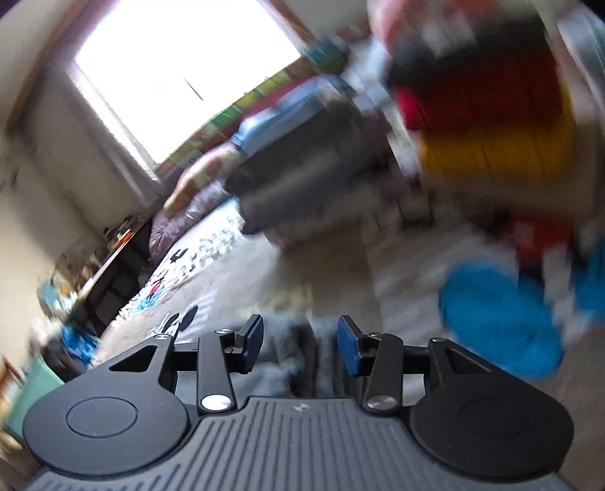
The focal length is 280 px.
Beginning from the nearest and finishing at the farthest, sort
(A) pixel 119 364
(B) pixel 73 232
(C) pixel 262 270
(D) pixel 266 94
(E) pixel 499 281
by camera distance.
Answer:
(A) pixel 119 364 → (E) pixel 499 281 → (C) pixel 262 270 → (D) pixel 266 94 → (B) pixel 73 232

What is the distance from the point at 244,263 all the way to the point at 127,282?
1988mm

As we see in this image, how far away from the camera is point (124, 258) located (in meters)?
2.01

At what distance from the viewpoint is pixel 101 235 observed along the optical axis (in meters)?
1.93

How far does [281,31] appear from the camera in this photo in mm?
1282

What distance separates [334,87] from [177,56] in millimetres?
1612

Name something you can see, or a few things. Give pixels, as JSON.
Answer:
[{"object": "bright window", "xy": [182, 72]}]

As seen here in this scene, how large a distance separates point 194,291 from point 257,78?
51.54 inches

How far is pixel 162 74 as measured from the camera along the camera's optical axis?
1.38 metres

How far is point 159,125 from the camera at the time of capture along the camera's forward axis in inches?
61.04

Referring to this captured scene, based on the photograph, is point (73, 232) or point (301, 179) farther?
point (73, 232)

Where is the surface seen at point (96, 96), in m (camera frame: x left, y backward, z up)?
(1.367, -1.283, 1.066)

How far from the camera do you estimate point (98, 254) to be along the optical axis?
1688mm

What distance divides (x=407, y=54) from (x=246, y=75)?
1.57m

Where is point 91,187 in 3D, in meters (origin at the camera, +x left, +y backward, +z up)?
(1.600, -1.681, 0.516)

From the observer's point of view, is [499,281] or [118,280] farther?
[118,280]

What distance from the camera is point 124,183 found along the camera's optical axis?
1.54 meters

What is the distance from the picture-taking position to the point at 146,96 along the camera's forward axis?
143.9cm
